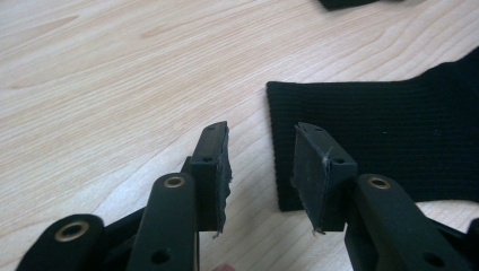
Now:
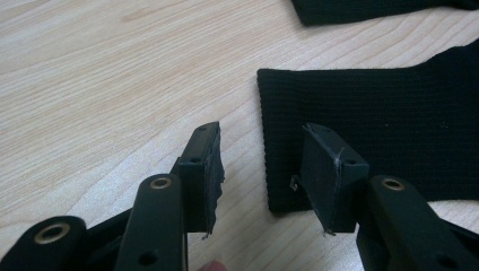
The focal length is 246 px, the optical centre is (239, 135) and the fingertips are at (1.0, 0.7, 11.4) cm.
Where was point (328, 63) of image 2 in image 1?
[330, 77]
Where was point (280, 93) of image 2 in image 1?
[287, 103]
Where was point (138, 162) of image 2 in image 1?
[158, 165]
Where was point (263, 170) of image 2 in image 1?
[273, 173]
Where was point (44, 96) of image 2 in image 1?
[71, 105]
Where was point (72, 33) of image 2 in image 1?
[96, 48]
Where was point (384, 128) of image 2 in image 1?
[382, 135]
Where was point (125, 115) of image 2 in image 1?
[146, 123]
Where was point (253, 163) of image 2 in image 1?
[264, 166]
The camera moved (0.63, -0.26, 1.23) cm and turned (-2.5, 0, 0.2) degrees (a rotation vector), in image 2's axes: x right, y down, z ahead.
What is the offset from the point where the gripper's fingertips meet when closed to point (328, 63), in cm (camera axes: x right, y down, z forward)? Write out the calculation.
In image 1: (330, 77)
Lens distortion: small
Corrected for the turn = (330, 77) rotated by (2.5, 0, -0.2) degrees = (331, 65)
Disparity in x = 331 - 328 = 3 px, too small to triangulate
Depth by eye ≈ 14.5 cm
Right of the camera = (x - centre x) * depth / focal length = (328 - 239) * 14.5 / 246 = 5.2 cm
Down from the camera = (y - centre y) * depth / focal length = (63 - 135) * 14.5 / 246 = -4.2 cm
From the fingertips = (right, down, depth) - fingertips = (5.2, -4.2, 14.5) - (1.0, 0.7, 11.4) = (4.2, -4.9, 3.1) cm
Would closing now pinch that exact spot? no
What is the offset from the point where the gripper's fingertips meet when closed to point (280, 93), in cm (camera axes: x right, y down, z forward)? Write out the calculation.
In image 1: (287, 103)
Lens distortion: small
Corrected for the turn = (287, 103) rotated by (2.5, 0, -0.2) degrees = (287, 92)
Disparity in x = 287 - 280 = 7 px, too small to triangulate
Depth by eye ≈ 13.1 cm
Right of the camera = (x - centre x) * depth / focal length = (280 - 239) * 13.1 / 246 = 2.2 cm
Down from the camera = (y - centre y) * depth / focal length = (93 - 135) * 13.1 / 246 = -2.2 cm
From the fingertips = (right, down, depth) - fingertips = (2.2, -2.2, 13.1) - (1.0, 0.7, 11.4) = (1.2, -2.9, 1.7) cm
Would closing now pinch that exact spot? no
